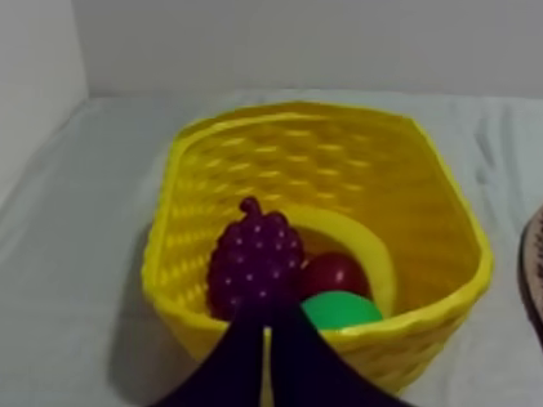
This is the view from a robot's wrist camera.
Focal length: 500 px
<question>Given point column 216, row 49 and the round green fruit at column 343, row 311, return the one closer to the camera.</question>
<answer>round green fruit at column 343, row 311</answer>
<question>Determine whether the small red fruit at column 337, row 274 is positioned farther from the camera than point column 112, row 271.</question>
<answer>No</answer>
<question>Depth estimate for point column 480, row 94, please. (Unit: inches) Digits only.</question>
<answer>26.1</answer>
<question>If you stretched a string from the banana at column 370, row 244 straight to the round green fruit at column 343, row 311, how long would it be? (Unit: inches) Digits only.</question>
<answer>4.3</answer>
